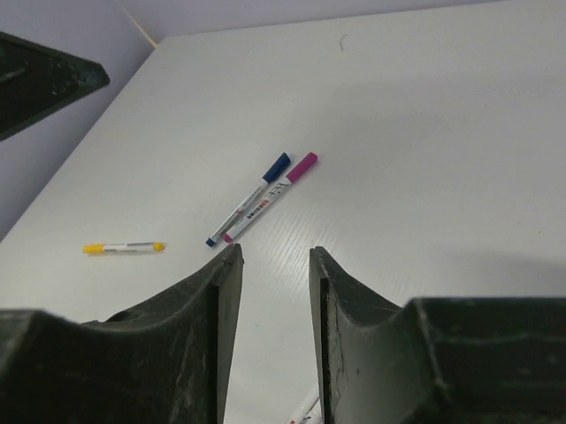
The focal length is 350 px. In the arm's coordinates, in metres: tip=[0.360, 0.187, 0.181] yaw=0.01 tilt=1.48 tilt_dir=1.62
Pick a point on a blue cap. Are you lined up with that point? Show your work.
Blue cap: at (279, 165)
Spot straight below the gripper: (375, 339)
Offset right in the picture: about -0.082 m
Offset up in the picture: about 0.203 m
Picture right, in the arm's axes = (cos(yaw), sin(yaw)) = (cos(0.01), sin(0.01)) = (1.000, 0.010)
Picture up, in the arm's axes = (-sin(yaw), cos(yaw)) = (-0.010, 1.000)
Move = offset right * picture right + offset up * picture up = -0.082 * (1.000, 0.010) + 0.203 * (-0.010, 1.000) = (-0.084, 0.202) m
Goal = tip + move = (0.360, 0.187) + (-0.084, 0.202) = (0.276, 0.389) m
Length of the move = sqrt((-0.084)^2 + 0.202^2) = 0.219 m
Lined up (within 0.02 m)? 0.219 >= 0.02, so no
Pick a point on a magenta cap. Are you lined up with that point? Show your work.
Magenta cap: at (311, 158)
Spot straight below the gripper: (375, 339)
Offset right in the picture: about -0.042 m
Offset up in the picture: about 0.200 m
Picture right, in the arm's axes = (cos(yaw), sin(yaw)) = (cos(0.01), sin(0.01)) = (1.000, 0.010)
Picture up, in the arm's axes = (-sin(yaw), cos(yaw)) = (-0.010, 1.000)
Move = offset right * picture right + offset up * picture up = -0.042 * (1.000, 0.010) + 0.200 * (-0.010, 1.000) = (-0.044, 0.200) m
Goal = tip + move = (0.360, 0.187) + (-0.044, 0.200) = (0.316, 0.387) m
Length of the move = sqrt((-0.044)^2 + 0.200^2) = 0.205 m
Lined up (within 0.02 m)? 0.205 >= 0.02, so no
